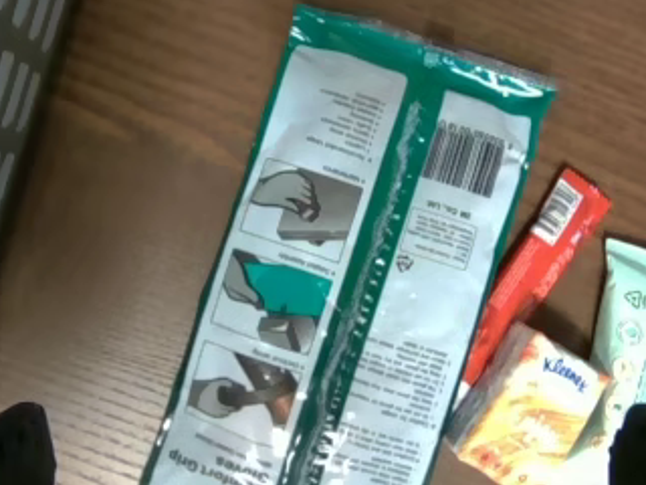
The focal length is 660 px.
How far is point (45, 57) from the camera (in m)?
0.289
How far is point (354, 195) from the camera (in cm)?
32.3
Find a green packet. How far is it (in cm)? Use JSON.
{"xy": [287, 475], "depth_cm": 31.9}
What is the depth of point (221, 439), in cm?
31.9
